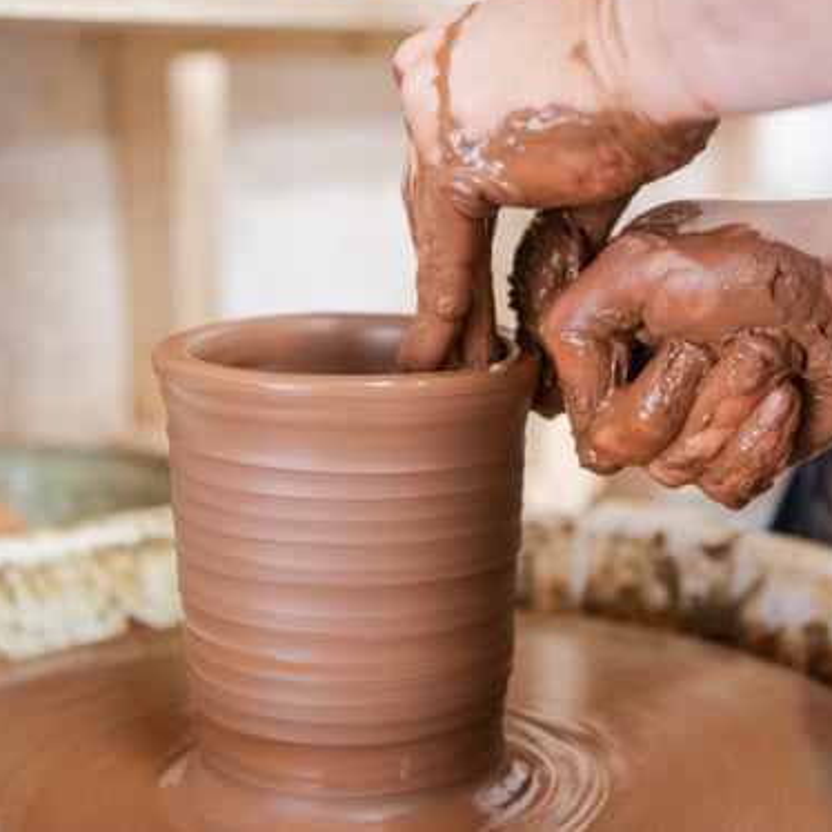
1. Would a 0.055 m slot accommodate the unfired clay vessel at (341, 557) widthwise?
Nope.
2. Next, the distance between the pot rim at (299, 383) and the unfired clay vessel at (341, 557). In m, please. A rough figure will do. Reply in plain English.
As the crow flies, the pot rim at (299, 383) to the unfired clay vessel at (341, 557) is 0.06 m.
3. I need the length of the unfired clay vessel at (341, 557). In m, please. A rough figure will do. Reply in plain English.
A ruler laid along the unfired clay vessel at (341, 557) would read about 0.17 m.
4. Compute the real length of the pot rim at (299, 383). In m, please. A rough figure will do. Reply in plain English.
In the real world, the longest dimension of the pot rim at (299, 383) is about 0.13 m.
